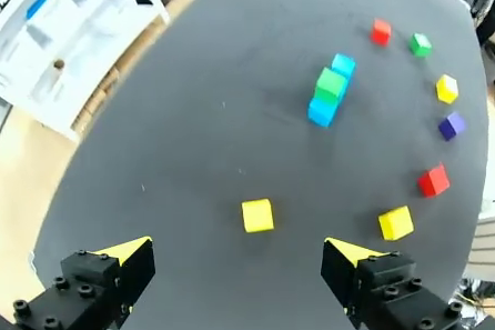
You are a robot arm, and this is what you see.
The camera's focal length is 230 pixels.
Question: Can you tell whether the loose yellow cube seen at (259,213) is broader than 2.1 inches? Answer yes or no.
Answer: no

